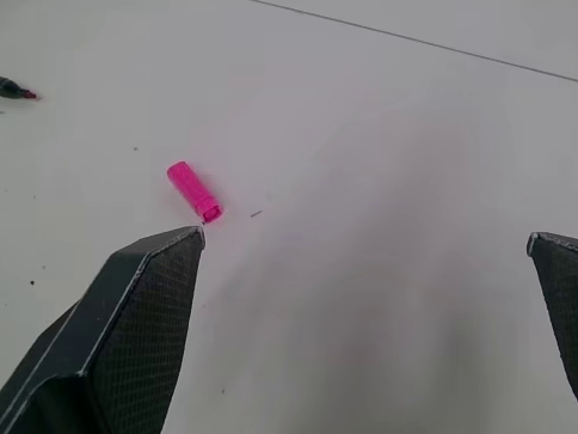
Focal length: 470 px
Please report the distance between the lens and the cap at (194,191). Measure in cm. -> Close to 19.1 centimeters.
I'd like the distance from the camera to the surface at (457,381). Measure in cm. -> Roughly 14.5 centimeters.
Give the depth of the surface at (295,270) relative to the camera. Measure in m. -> The camera is 0.176 meters from the surface at (295,270).
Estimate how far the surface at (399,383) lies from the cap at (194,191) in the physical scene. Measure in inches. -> Somewhere around 4.1 inches.
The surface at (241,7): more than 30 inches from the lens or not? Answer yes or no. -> No.
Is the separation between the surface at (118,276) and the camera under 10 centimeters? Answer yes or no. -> Yes.
